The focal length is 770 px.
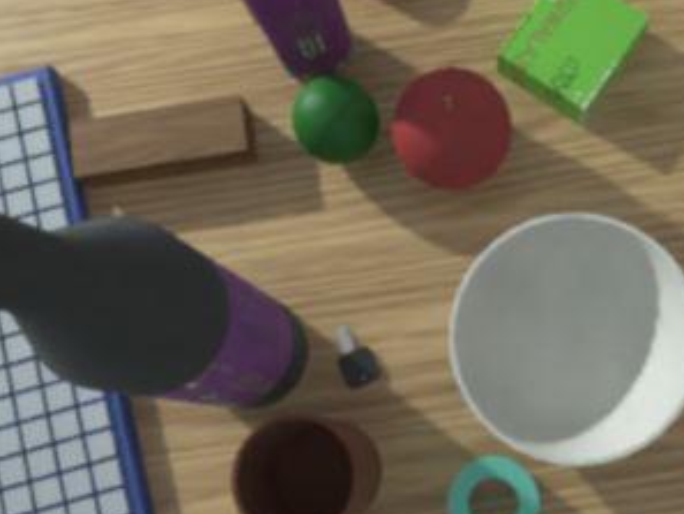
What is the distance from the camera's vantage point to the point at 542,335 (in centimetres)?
48.9

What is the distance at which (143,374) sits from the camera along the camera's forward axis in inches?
13.33

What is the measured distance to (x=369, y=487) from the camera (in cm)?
45.2

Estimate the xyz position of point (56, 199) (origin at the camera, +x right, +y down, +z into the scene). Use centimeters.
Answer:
(-18.2, -3.5, 56.4)

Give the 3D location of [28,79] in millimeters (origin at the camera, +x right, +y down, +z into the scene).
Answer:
(-204, -117, 589)

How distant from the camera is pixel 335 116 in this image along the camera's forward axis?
0.498 meters

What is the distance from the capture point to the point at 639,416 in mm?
441

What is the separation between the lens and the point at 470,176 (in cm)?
48.1

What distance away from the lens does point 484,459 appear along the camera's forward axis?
1.522 feet

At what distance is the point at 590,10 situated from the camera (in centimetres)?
51.1

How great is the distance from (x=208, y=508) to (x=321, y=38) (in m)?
0.308
